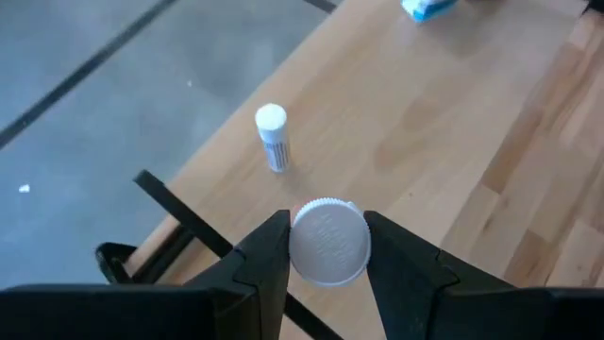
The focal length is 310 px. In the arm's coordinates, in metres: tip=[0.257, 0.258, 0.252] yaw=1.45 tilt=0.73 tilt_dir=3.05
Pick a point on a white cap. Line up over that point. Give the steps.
White cap: pixel (330, 237)
Where the gripper would land: (332, 225)
Gap right in the picture: about -0.001 m
Gap up in the picture: about -0.006 m
Picture right, in the arm's axes = (cos(yaw), sin(yaw)) = (cos(1.45), sin(1.45)) = (0.121, 0.993)
Picture up, in the arm's axes = (-sin(yaw), cos(yaw)) = (-0.993, 0.121)
Move = gap right * picture right + gap up * picture up = -0.001 * (0.121, 0.993) + (-0.006) * (-0.993, 0.121) = (0.006, -0.002) m
Target = tip + move = (0.257, 0.258) + (0.006, -0.002) = (0.263, 0.256) m
Distance to move = sqrt(0.006^2 + (-0.002)^2) = 0.006 m
Lined up before moving (within 0.02 m)? 0.006 < 0.02, so yes
